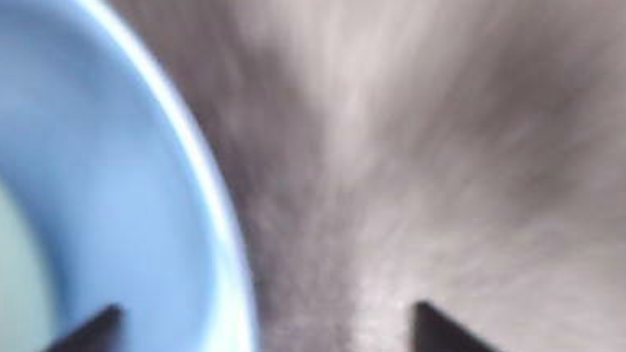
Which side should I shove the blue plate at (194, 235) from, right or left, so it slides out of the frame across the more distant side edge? left
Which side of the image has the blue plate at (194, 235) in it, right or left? left
